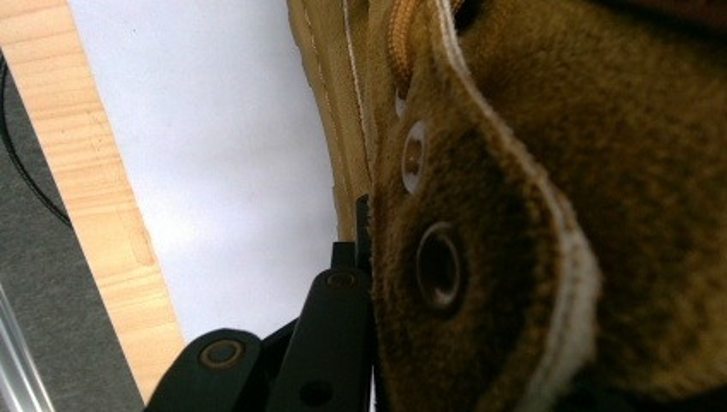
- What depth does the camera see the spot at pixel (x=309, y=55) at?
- 0.173 m.
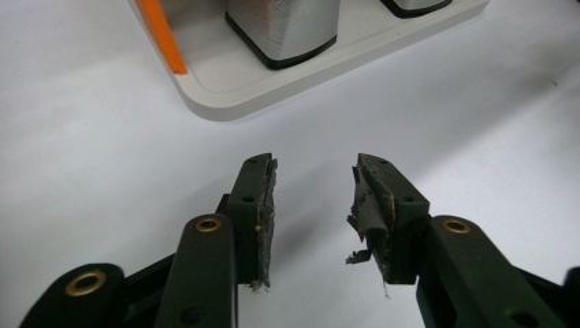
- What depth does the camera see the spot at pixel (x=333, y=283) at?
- 0.129 m.
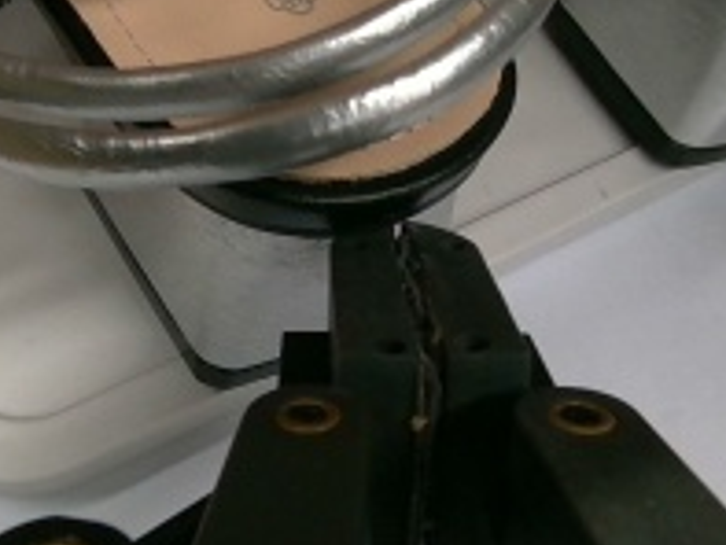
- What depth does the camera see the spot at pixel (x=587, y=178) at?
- 0.169 m.
